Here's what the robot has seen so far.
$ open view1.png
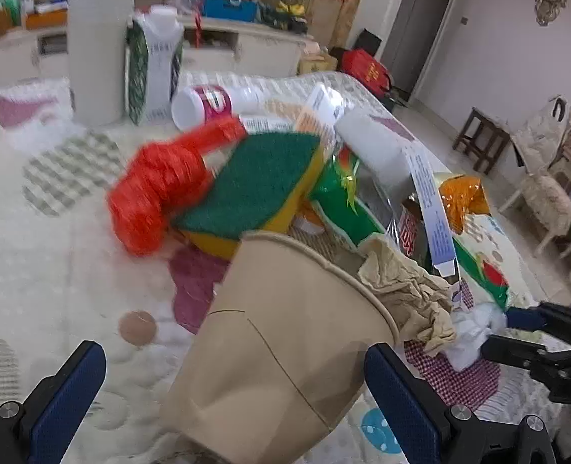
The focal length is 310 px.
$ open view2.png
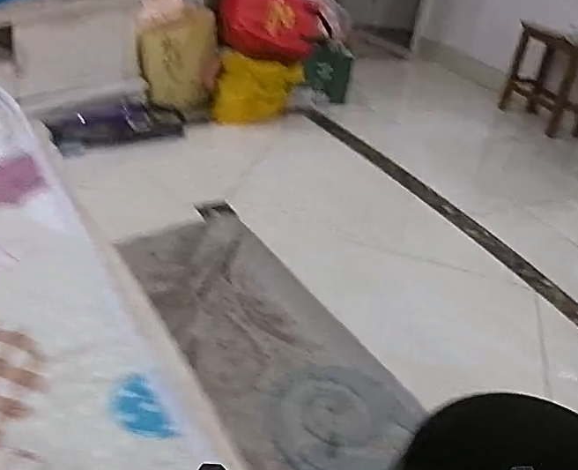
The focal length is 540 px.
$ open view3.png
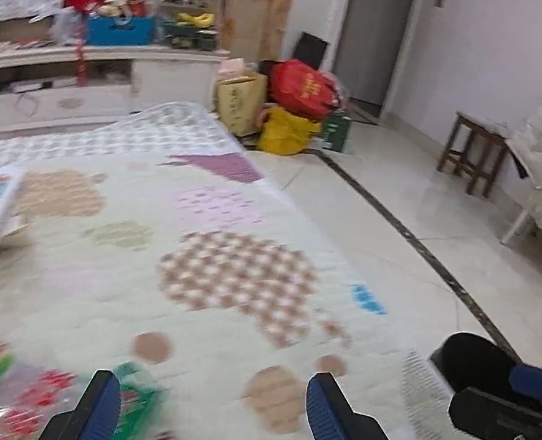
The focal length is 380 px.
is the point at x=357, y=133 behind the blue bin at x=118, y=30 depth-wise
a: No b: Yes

b

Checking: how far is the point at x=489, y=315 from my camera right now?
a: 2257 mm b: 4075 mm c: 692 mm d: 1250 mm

d

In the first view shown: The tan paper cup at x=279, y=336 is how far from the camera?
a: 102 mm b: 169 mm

a

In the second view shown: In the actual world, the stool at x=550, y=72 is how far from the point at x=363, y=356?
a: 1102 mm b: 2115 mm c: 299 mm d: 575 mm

b

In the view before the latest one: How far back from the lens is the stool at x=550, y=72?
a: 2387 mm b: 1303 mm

a

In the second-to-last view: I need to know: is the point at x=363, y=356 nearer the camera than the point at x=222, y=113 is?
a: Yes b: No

a

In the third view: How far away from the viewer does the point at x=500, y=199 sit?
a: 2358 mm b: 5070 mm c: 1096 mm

a

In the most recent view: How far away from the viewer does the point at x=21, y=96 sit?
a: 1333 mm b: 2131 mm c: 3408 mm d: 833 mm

a

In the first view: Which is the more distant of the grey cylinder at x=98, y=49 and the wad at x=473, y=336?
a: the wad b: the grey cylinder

b

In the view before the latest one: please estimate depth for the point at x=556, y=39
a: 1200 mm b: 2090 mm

b

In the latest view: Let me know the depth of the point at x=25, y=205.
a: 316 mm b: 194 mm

a

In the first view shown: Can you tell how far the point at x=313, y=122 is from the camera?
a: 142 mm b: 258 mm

b

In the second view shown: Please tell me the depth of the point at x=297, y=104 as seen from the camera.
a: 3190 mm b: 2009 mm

b

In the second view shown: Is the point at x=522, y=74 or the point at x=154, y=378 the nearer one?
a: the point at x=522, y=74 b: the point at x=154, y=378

b

